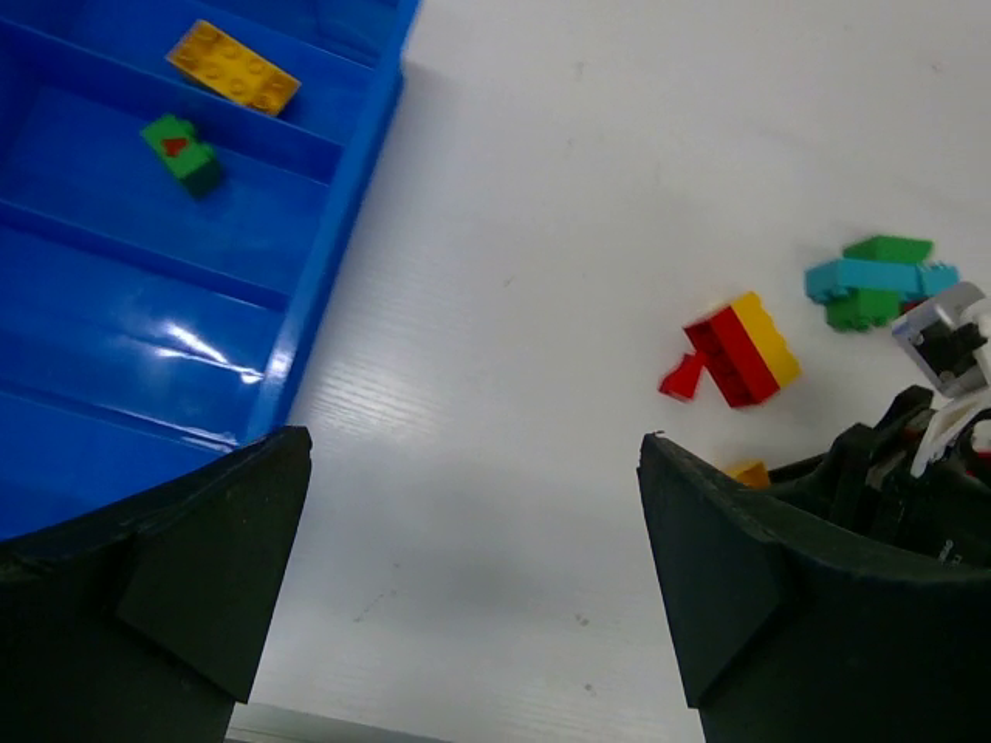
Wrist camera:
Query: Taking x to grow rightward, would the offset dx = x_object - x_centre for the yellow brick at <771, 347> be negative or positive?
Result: positive
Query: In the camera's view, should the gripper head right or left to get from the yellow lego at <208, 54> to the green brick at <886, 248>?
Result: right
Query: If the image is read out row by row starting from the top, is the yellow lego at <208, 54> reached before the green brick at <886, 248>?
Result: yes
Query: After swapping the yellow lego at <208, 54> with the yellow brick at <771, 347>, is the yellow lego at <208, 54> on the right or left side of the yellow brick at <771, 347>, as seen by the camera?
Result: right
